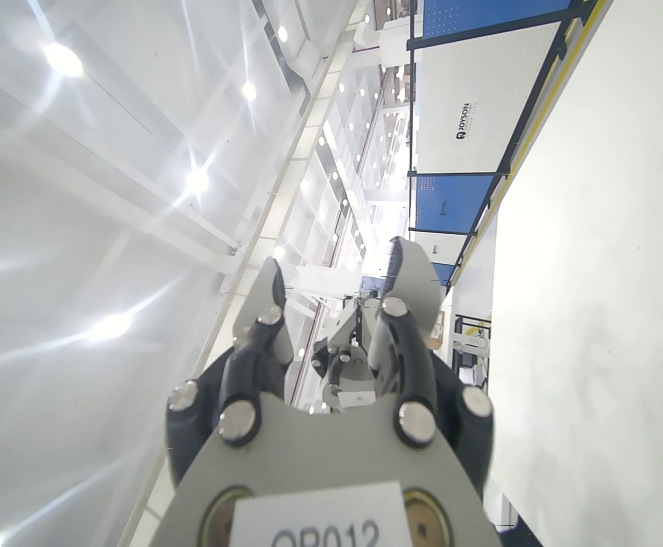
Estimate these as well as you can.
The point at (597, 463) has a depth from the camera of 0.20 metres.
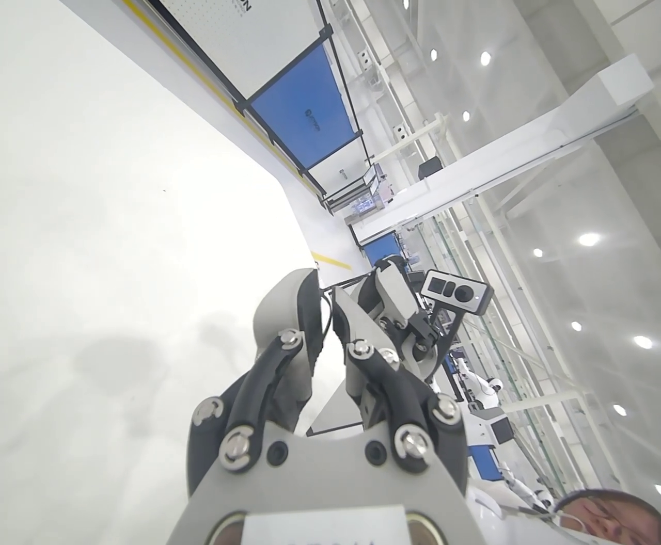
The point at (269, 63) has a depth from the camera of 1.76 metres.
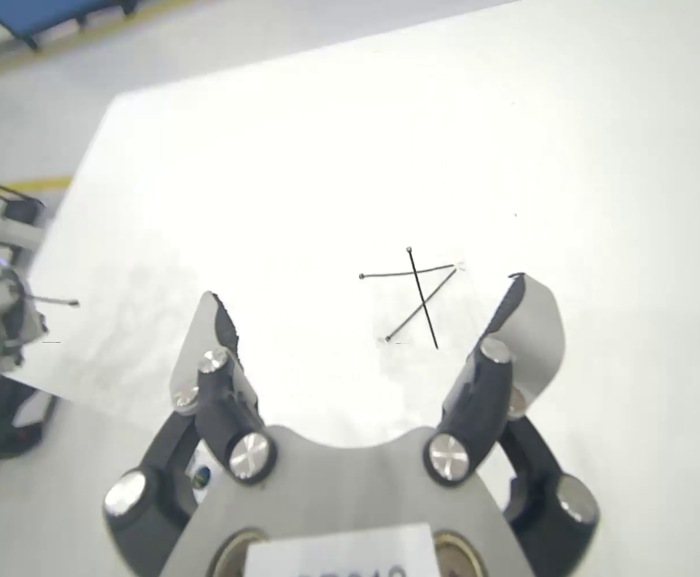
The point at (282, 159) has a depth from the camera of 0.37 metres.
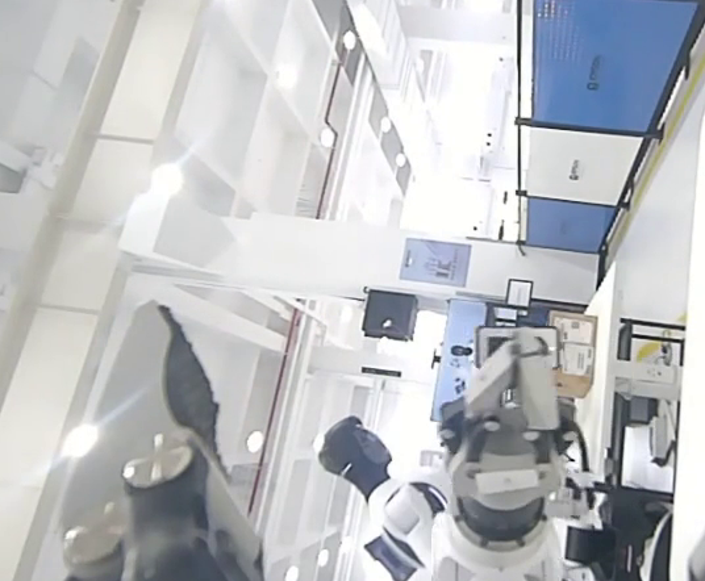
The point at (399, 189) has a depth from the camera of 7.47 metres.
